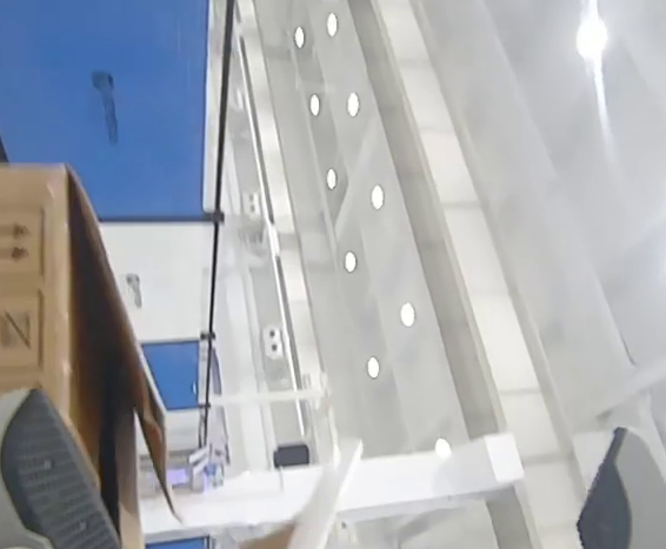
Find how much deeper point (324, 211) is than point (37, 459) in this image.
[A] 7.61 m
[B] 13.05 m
[A]
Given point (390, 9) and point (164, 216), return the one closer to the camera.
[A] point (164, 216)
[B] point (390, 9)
[A]
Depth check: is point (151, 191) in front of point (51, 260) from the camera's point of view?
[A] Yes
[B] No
[B]
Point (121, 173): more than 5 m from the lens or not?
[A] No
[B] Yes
[A]
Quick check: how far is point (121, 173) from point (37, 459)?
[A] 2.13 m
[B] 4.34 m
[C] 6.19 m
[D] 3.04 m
[D]
